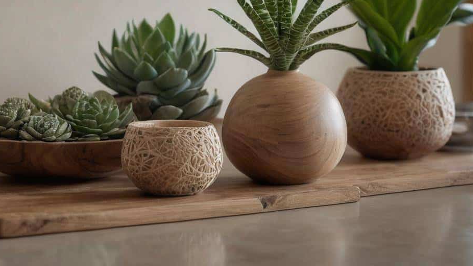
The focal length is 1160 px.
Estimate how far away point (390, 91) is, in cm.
152.3
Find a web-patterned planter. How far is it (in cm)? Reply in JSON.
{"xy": [397, 111], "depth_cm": 151.6}
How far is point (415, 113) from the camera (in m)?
1.51
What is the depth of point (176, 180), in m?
1.26
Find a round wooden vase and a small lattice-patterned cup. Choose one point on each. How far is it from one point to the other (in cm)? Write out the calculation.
Round wooden vase: pixel (284, 129), depth ≈ 132.1 cm
Small lattice-patterned cup: pixel (172, 156), depth ≈ 125.5 cm
Difference across the image ≈ 12.8 cm
Depth difference = 132.1 − 125.5 = 6.6 cm
Total distance = √(difference across the image² + depth difference²) = √(12.8² + 6.6²) = 14.4 cm
